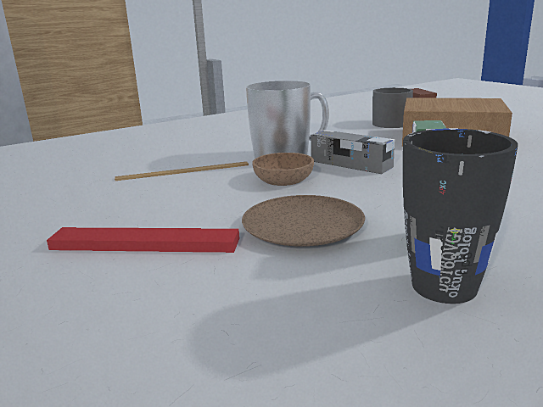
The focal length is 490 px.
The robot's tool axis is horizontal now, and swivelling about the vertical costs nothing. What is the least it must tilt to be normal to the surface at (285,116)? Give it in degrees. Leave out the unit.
2
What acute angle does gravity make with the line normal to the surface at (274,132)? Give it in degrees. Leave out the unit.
86
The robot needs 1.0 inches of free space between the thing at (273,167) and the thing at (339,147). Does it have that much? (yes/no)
yes
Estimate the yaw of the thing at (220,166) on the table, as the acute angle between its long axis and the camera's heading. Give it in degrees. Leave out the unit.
77
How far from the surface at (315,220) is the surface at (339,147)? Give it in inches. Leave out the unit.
8.1
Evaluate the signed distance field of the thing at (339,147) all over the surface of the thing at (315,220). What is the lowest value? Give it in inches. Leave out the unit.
5.3
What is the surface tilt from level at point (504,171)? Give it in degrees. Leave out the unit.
88
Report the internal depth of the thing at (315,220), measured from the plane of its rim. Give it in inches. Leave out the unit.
0.3
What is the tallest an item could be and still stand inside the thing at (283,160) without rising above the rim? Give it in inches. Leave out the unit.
0.8
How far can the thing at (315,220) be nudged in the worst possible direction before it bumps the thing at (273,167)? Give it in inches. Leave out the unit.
2.1
